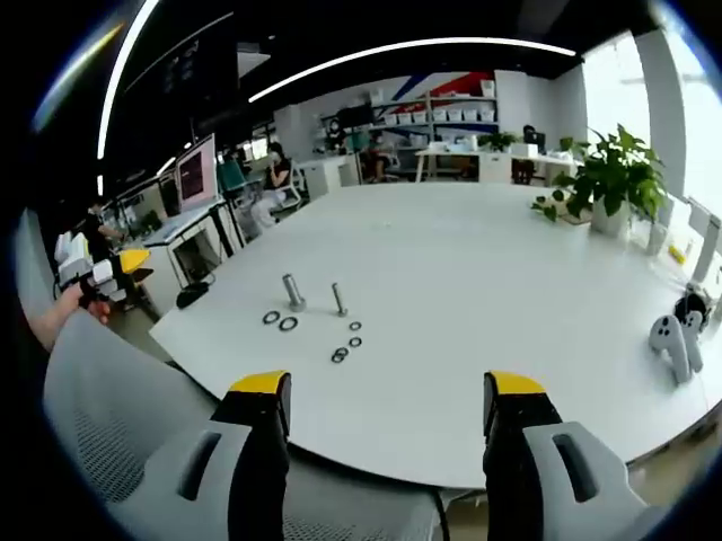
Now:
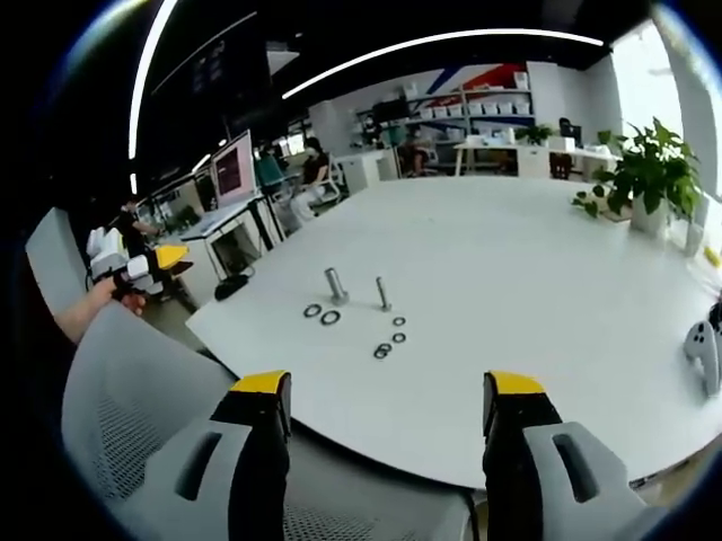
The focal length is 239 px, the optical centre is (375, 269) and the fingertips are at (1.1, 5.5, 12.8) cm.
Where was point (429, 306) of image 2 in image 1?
[385, 310]
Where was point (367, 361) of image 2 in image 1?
[325, 366]
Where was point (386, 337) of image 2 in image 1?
[342, 342]
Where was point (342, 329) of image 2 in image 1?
[300, 335]
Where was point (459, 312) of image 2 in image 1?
[416, 316]
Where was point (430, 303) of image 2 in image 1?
[386, 308]
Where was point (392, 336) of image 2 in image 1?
[349, 340]
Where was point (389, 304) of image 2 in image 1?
[345, 310]
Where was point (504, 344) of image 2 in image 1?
[464, 346]
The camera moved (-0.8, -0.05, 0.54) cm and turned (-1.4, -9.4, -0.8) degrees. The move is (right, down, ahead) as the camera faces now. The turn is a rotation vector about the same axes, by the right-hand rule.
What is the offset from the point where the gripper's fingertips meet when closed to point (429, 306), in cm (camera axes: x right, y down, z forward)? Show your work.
In image 1: (385, 310)
Lens distortion: small
Without the rotation = (385, 310) rotated by (1.4, 9.4, 0.8) degrees = (424, 305)
Parallax in x = 424 − 429 = -5 px, too small to triangulate
Depth ≈ 37.2 cm
Right of the camera ≈ 8.5 cm
Down from the camera ≈ 5.9 cm
From the fingertips = (right, down, depth) − fingertips = (8.5, 5.9, 37.2) − (1.1, 5.5, 12.8) = (7.4, 0.4, 24.4) cm
Between the fingers? no
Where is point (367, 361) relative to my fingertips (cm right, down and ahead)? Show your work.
In image 1: (325, 366)
Lens distortion: small
Without the rotation = (325, 366) rotated by (1.4, 9.4, 0.8) degrees = (364, 357)
Parallax in y = 357 − 361 = -4 px, too small to triangulate
Depth ≈ 30.7 cm
Right of the camera ≈ -1.2 cm
Down from the camera ≈ 12.5 cm
From the fingertips = (right, down, depth) − fingertips = (-1.2, 12.5, 30.7) − (1.1, 5.5, 12.8) = (-2.3, 7.0, 17.9) cm
Between the fingers? no
